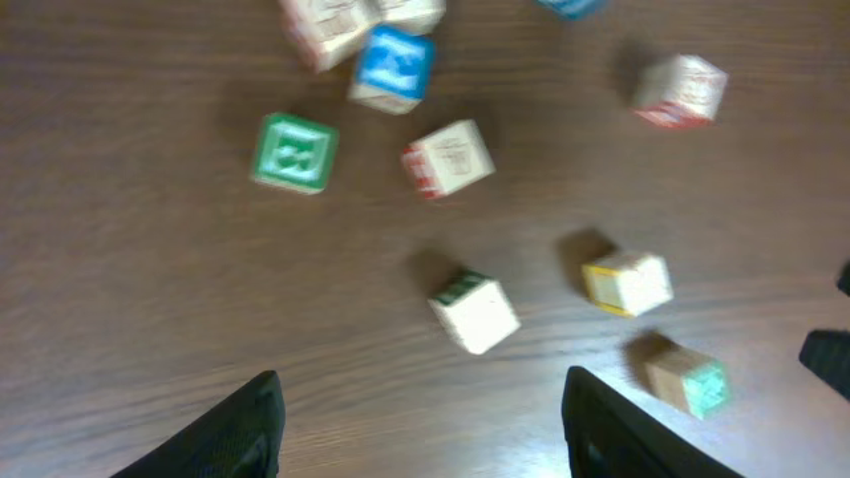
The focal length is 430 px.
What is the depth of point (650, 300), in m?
0.254
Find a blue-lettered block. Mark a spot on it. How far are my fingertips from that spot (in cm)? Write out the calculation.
Where the fingertips would meet: at (421, 392), depth ~ 9.5 cm
Blue-lettered block: at (393, 68), depth ~ 20.6 cm
Ahead = object depth - fingertip depth = 20.6 - 9.5 = 11.1 cm
Right of the fingertips ~ -1.4 cm
Down from the fingertips ~ -11.6 cm
Straight-line distance = sqrt(ahead**2 + right**2 + down**2) = sqrt(11.1**2 + (-1.4)**2 + (-11.6)**2) = 16.1 cm
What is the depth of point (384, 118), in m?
0.238
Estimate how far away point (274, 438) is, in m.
0.090
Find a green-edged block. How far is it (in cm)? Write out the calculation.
Location: (296, 146)
Edges: (257, 144), (332, 162)
Size in the image = sqrt((332 - 257)**2 + (162 - 144)**2) = 77 px
Physical size ~ 3.4 cm
Distance from the camera = focal length * physical size / size in the image = 430 * 3.4 / 77 = 19.0 cm
